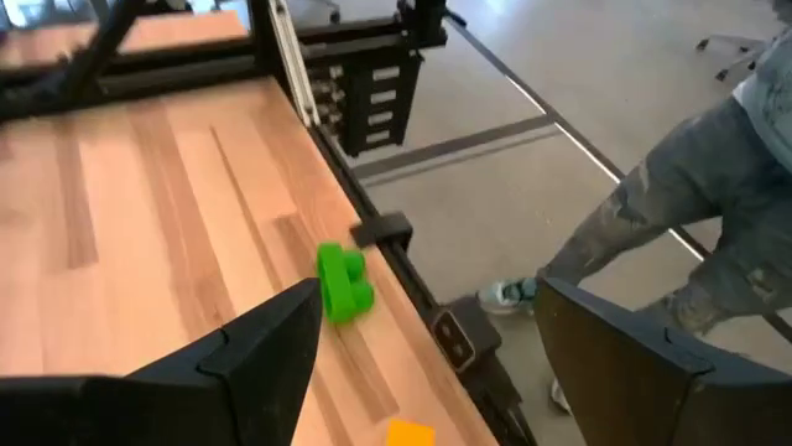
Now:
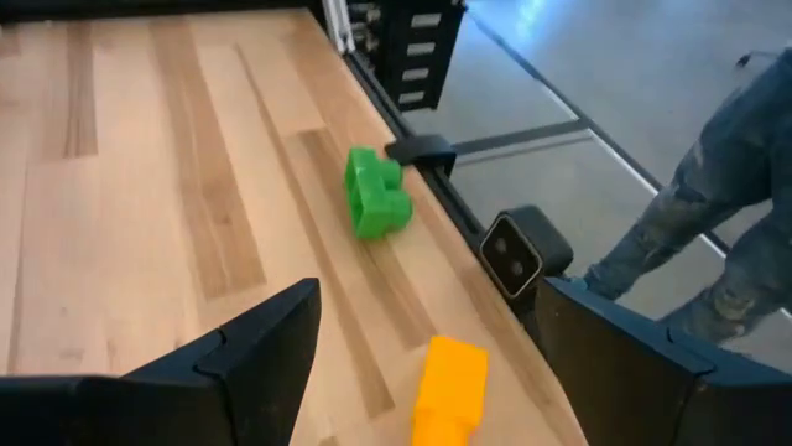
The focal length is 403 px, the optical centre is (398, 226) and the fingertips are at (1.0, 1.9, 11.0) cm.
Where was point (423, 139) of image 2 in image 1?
[384, 219]
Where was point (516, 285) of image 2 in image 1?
[459, 362]
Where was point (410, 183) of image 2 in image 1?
[371, 265]
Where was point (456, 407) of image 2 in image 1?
out of view
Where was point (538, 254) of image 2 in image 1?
[472, 345]
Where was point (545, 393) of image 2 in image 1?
out of view
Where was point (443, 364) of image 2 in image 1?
out of view
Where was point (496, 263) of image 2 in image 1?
[444, 342]
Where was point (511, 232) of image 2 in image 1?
[453, 323]
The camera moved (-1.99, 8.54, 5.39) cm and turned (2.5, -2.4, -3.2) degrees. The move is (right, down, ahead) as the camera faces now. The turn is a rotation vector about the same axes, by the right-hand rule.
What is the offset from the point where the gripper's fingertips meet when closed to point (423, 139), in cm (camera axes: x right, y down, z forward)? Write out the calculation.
Match in image 1: (384, 219)
Lens distortion: small
Without the rotation = (384, 219) rotated by (-2.5, 2.4, 3.2) degrees = (401, 236)
Shift in y = 236 - 139 = 97 px
Pixels from centre = 236 - 226 = 10 px
Depth = (focal length · move down - pixels from centre · move ahead) / shift = (403 · 8.54 - 10 · 5.39) / 97 = (3441.62 - 53.9) / 97 = 3387.72 / 97 = 34.9 cm
Right of the camera = (x - centre x) · depth / focal length = (423 - 398) · 34.9 / 403 = 2.2 cm
Down from the camera = (y - centre y) · depth / focal length = (139 - 226) · 34.9 / 403 = -7.5 cm
Offset = (right, down, depth) - fingertips = (2.2, -7.5, 34.9) - (1.0, 1.9, 11.0) = (1.2, -9.4, 23.9) cm
Between the fingers? no
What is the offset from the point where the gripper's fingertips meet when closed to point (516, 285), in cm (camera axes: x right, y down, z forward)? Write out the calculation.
Match in image 1: (459, 362)
Lens distortion: small
Without the rotation = (459, 362) rotated by (-2.5, 2.4, 3.2) degrees = (469, 387)
Shift in y = 387 - 285 = 102 px
Pixels from centre = 387 - 226 = 161 px
Depth = (focal length · move down - pixels from centre · move ahead) / shift = (403 · 8.54 - 161 · 5.39) / 102 = (3441.62 - 867.79) / 102 = 2573.83 / 102 = 25.2 cm
Right of the camera = (x - centre x) · depth / focal length = (516 - 398) · 25.2 / 403 = 7.4 cm
Down from the camera = (y - centre y) · depth / focal length = (285 - 226) · 25.2 / 403 = 3.7 cm
Offset = (right, down, depth) - fingertips = (7.4, 3.7, 25.2) - (1.0, 1.9, 11.0) = (6.4, 1.8, 14.2) cm
Between the fingers? no
